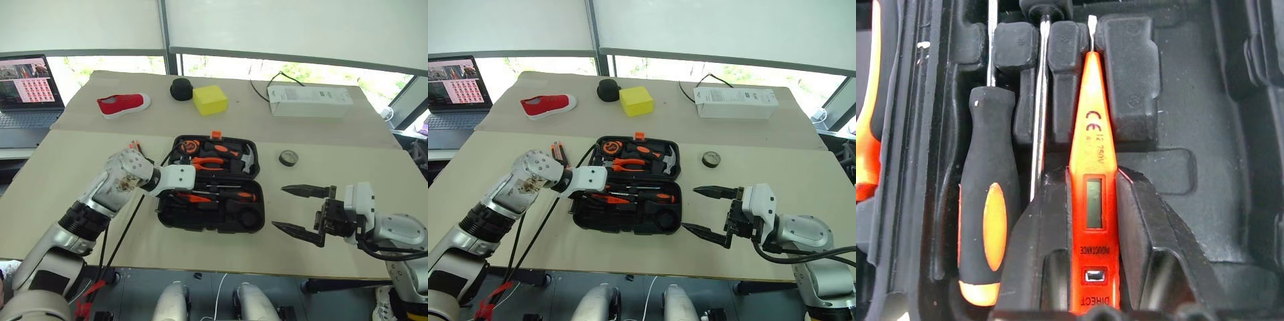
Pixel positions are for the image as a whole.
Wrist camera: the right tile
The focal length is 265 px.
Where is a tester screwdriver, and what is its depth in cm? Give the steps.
Position in the image: (1092, 168)
Edge pixels: (1070, 181), (1115, 180)
Size in the image = √((1115 − 1070)² + (181 − 180)²) = 45 px
Real size ≈ 1.5 cm
Depth = focal length × real size / size in the image = 265 × 1.5 / 45 = 8.8 cm
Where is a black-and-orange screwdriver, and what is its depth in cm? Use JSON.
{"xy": [986, 220], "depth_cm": 9.2}
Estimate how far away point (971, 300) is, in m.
0.09
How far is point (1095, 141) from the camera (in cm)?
9.3
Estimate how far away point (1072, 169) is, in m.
0.09
